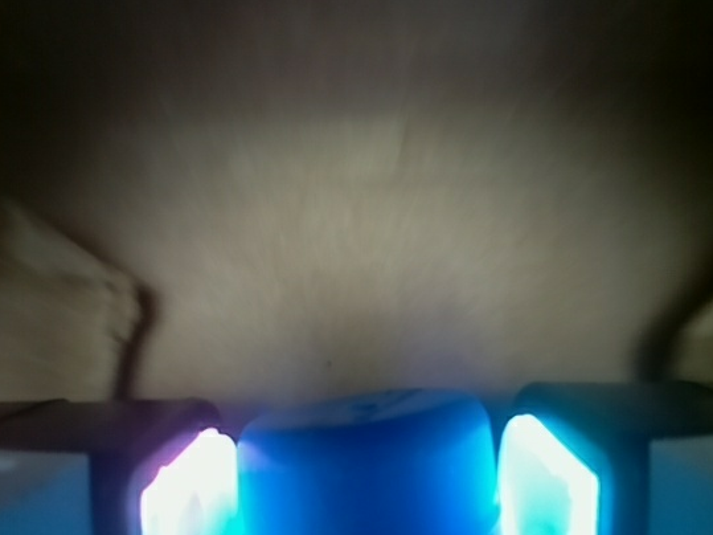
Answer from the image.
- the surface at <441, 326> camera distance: 91 mm
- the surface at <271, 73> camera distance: 85 mm
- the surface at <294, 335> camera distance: 90 mm
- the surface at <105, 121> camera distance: 87 mm
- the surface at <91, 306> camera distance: 88 mm
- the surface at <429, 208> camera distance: 91 mm
